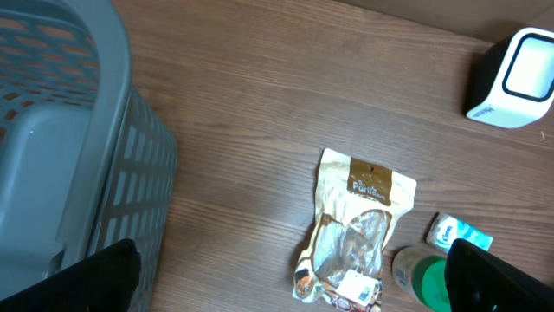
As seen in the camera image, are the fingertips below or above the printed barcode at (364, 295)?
above
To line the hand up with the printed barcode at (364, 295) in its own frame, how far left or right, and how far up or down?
120 mm right, 270 mm down
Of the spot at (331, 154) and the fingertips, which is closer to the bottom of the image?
the fingertips
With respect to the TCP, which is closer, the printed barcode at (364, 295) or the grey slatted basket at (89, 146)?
the grey slatted basket
